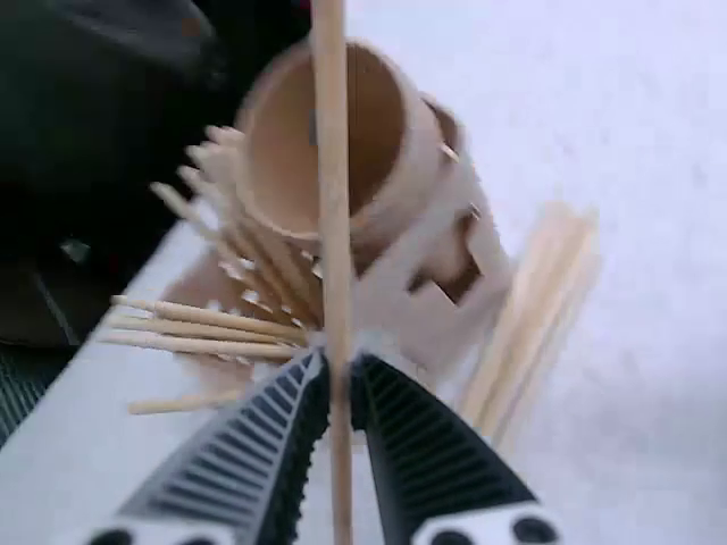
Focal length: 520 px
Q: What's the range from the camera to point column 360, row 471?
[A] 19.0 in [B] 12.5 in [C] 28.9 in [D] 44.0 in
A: [B] 12.5 in
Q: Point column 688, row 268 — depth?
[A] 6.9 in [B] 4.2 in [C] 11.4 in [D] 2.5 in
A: [C] 11.4 in
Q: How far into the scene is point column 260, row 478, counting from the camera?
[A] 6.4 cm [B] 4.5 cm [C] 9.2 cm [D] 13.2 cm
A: [C] 9.2 cm
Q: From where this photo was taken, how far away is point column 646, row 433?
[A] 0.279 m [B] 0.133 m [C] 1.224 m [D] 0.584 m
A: [A] 0.279 m
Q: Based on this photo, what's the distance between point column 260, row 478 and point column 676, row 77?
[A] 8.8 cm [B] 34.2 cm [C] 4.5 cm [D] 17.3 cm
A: [B] 34.2 cm
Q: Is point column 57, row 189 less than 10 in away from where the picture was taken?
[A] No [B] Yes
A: [A] No
